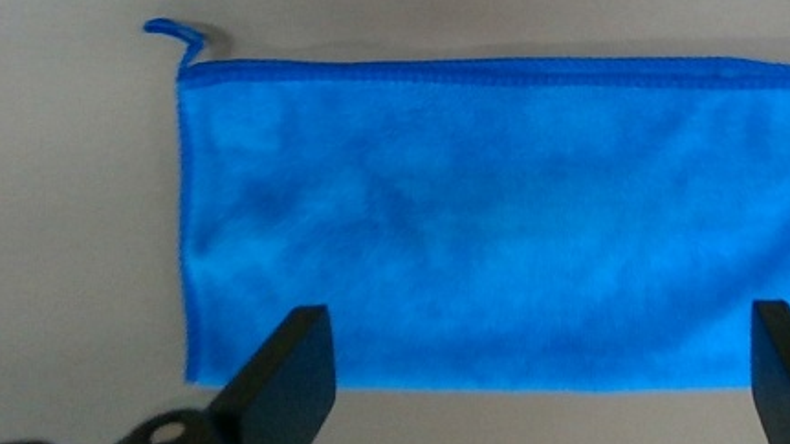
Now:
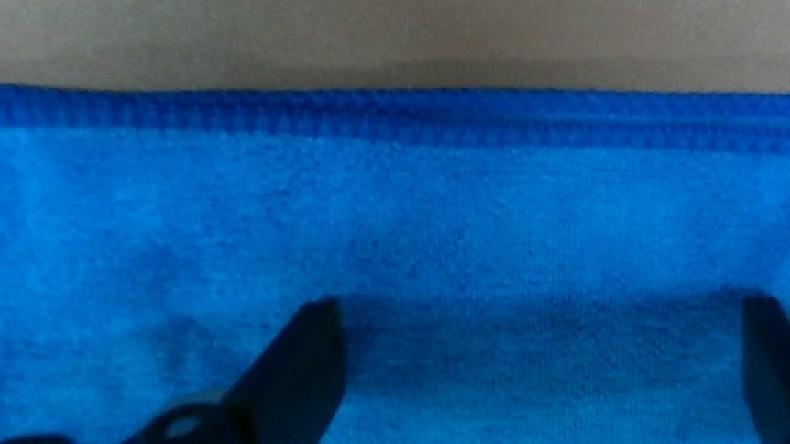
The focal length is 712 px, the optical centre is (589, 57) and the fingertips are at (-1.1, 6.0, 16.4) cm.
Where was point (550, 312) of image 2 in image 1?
[550, 167]
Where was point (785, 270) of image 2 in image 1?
[665, 144]
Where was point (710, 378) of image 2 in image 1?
[631, 201]
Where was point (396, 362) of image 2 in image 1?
[475, 192]
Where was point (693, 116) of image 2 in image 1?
[618, 69]
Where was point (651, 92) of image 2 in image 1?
[597, 57]
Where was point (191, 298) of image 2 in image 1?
[376, 162]
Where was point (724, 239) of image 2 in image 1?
[635, 130]
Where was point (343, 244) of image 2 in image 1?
[449, 135]
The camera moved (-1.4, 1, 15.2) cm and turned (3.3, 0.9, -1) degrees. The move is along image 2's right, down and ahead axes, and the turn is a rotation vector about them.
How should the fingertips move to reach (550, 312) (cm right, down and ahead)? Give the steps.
Match in image 1: (550, 167)
Lens distortion: small
Corrected for the turn = (550, 167) rotated by (-3.3, -0.9, 1) degrees = (536, 209)
Shift in y = 209 − 312 = -103 px
Pixels from centre = 209 − 57 = 152 px
Depth = (focal length × move down − pixels from centre × move ahead) ÷ shift = (712 × 1 − 152 × 15.2) ÷ (-103) = (712 − 2310.4) ÷ (-103) = -1598.4 ÷ (-103) = 15.5 cm
Right of the camera = (x − centre x) × depth ÷ focal length = (550 − 589) × 15.5 ÷ 712 = -0.8 cm
Down from the camera = (y − centre y) × depth ÷ focal length = (312 − 57) × 15.5 ÷ 712 = 5.6 cm
From the fingertips = (right, down, depth) − fingertips = (-0.8, 5.6, 15.5) − (-1.1, 6.0, 16.4) = (0.3, -0.4, -0.9) cm
Between the fingers? yes
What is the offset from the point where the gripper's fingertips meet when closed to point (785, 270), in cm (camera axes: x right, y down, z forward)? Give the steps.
Match in image 1: (665, 144)
Lens distortion: small
Corrected for the turn = (665, 144) rotated by (-3.3, -0.9, 1) degrees = (652, 187)
Shift in x = 652 − 785 = -133 px
Pixels from centre = 652 − 589 = 63 px
Depth = (focal length × move right − pixels from centre × move ahead) ÷ shift = (712 × (-1.4) − 63 × 15.2) ÷ (-133) = (-996.8 − 957.6) ÷ (-133) = -1954.4 ÷ (-133) = 14.7 cm
Right of the camera = (x − centre x) × depth ÷ focal length = (785 − 589) × 14.7 ÷ 712 = 4.0 cm
Down from the camera = (y − centre y) × depth ÷ focal length = (270 − 57) × 14.7 ÷ 712 = 4.4 cm
From the fingertips = (right, down, depth) − fingertips = (4.0, 4.4, 14.7) − (-1.1, 6.0, 16.4) = (5.1, -1.6, -1.7) cm
Between the fingers? no
